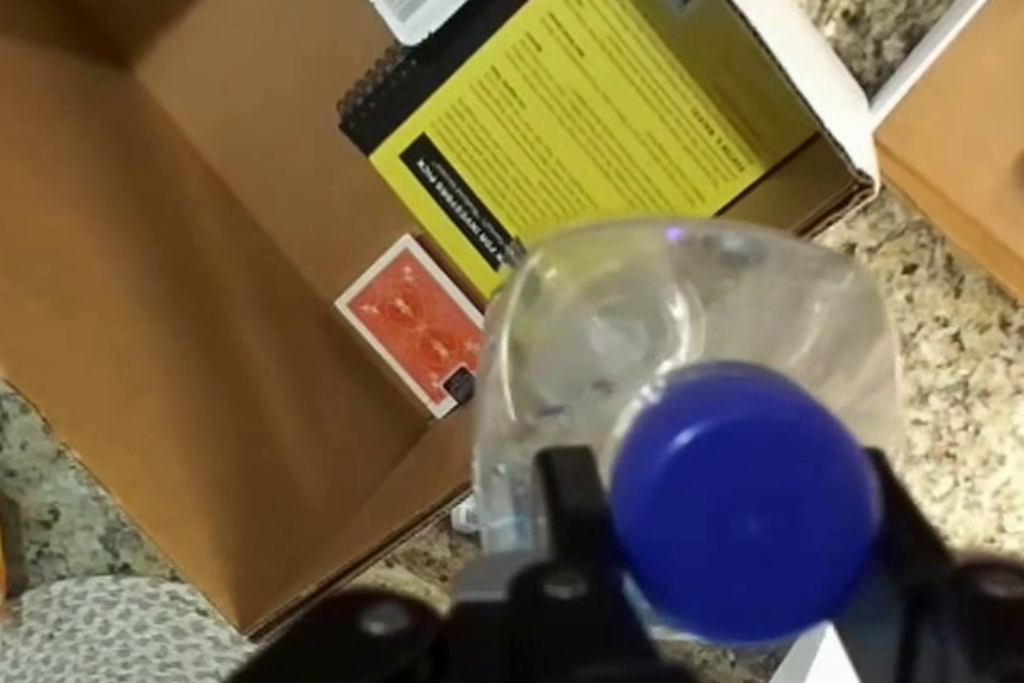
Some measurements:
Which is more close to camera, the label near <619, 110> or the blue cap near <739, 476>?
The blue cap is closest.
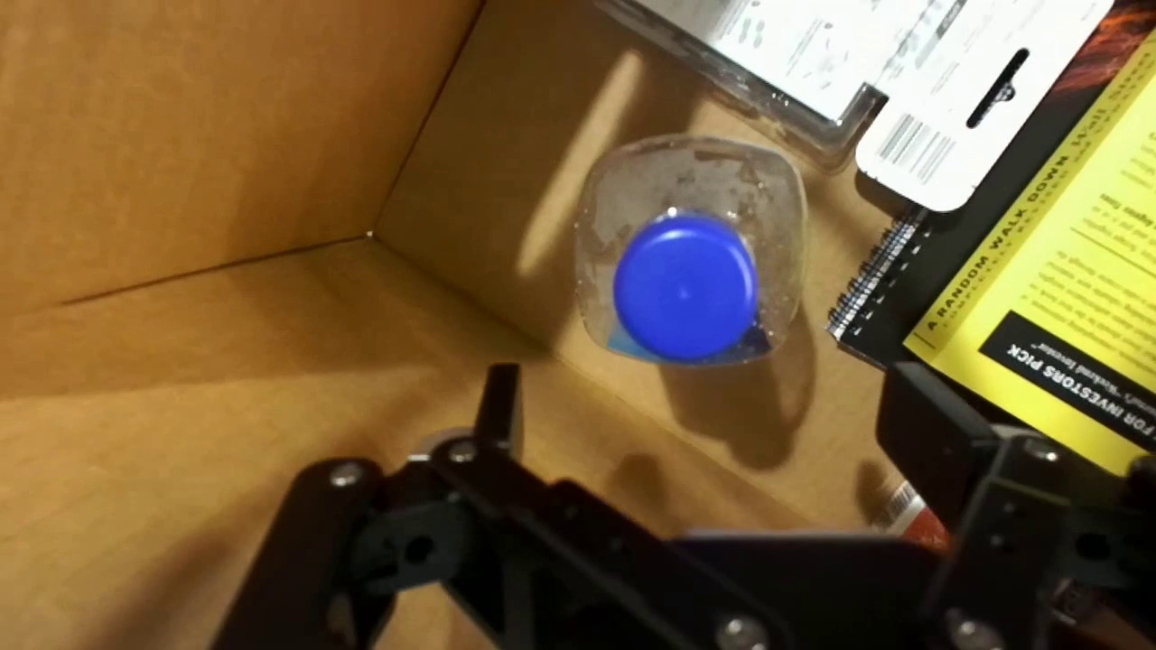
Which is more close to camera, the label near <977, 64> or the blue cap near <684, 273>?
The blue cap is closest.
